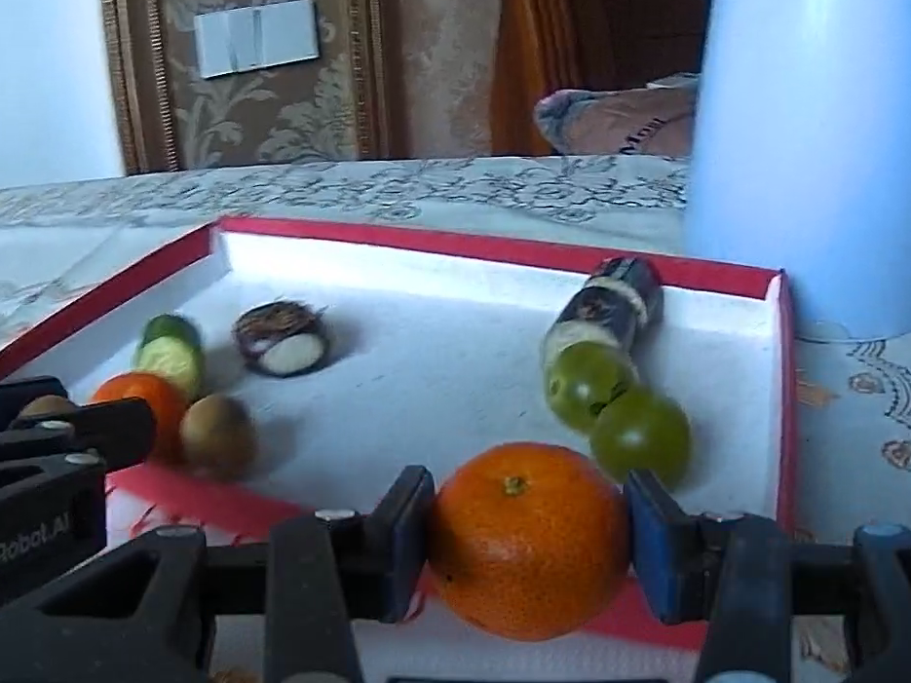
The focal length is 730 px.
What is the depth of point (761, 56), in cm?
31.5
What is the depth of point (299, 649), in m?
0.063
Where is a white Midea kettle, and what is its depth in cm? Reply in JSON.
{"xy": [833, 170], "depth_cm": 31.1}
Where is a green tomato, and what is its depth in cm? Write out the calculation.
Pixel: (589, 372)
Endpoints: (553, 412), (617, 349)
Span in the image = √((617 - 553)² + (412 - 349)²) = 90 px
Real span ≈ 3.2 cm
Depth = focal length · real span / span in the image = 730 · 3.2 / 90 = 26.0 cm
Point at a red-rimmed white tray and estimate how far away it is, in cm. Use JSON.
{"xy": [438, 320], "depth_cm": 34.7}
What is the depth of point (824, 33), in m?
0.292
